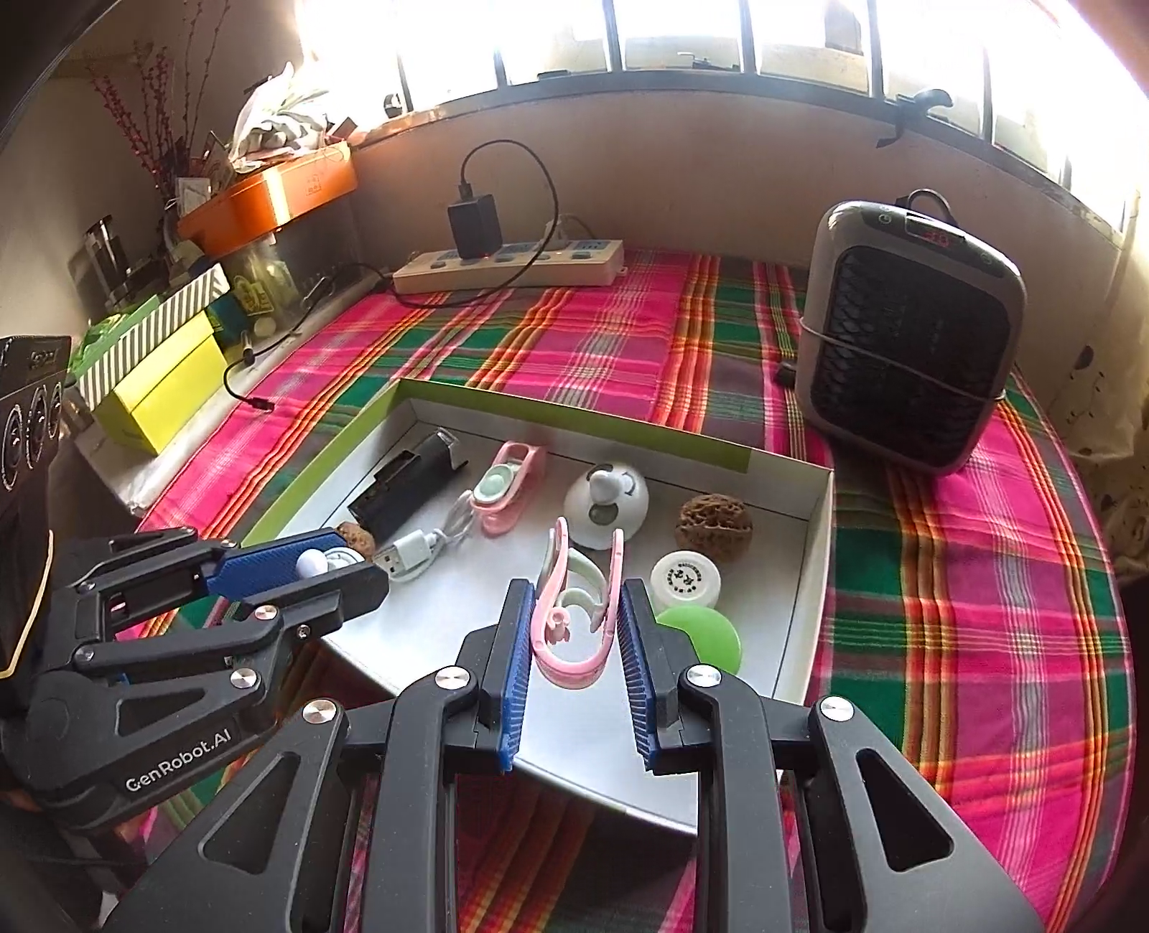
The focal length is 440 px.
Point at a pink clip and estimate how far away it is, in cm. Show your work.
Pixel: (508, 481)
Edge pixels: (482, 529), (528, 445)
Apparent span = √((528 − 482)² + (529 − 445)²) = 96 px
Real span ≈ 4.6 cm
Distance from the camera = focal length × real span ÷ apparent span = 440 × 4.6 ÷ 96 = 21.1 cm
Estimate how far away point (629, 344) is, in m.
0.31
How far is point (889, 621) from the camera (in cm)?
14.7
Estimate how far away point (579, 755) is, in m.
0.13
